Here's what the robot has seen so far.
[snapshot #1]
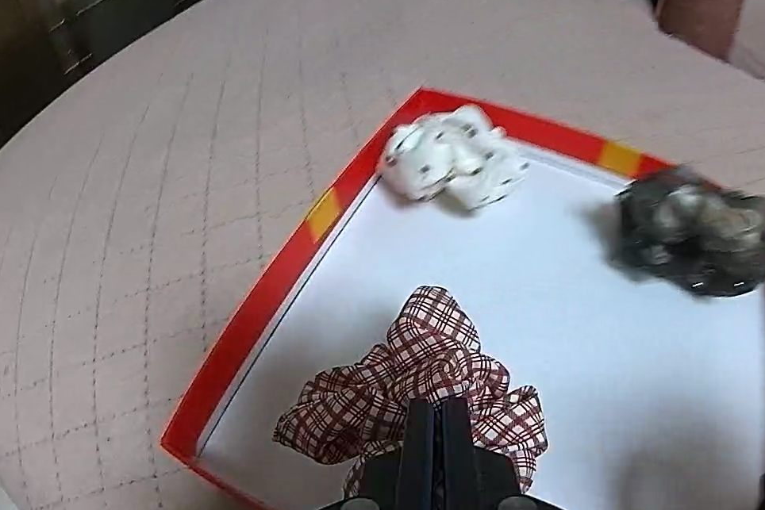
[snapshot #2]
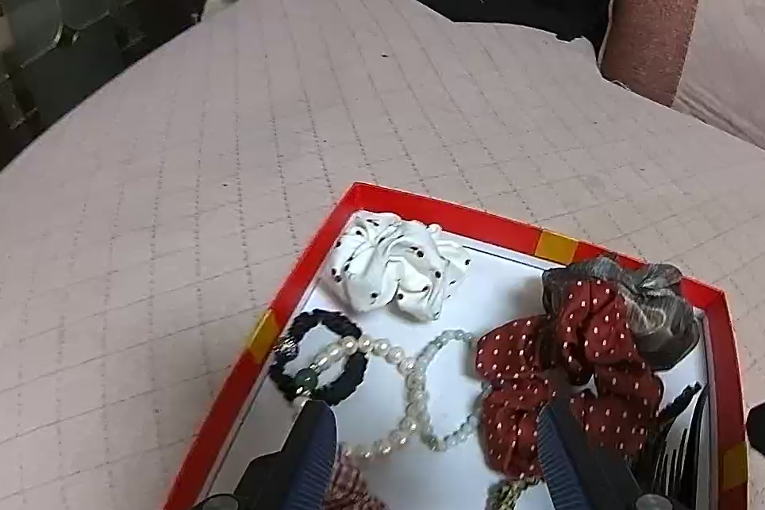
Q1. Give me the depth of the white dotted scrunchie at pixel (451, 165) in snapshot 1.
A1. It's roughly 23.7 centimeters from the lens.

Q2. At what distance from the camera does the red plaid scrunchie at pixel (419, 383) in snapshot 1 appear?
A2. Roughly 15.3 centimeters.

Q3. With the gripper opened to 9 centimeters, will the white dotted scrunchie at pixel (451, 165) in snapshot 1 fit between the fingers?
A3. Yes.

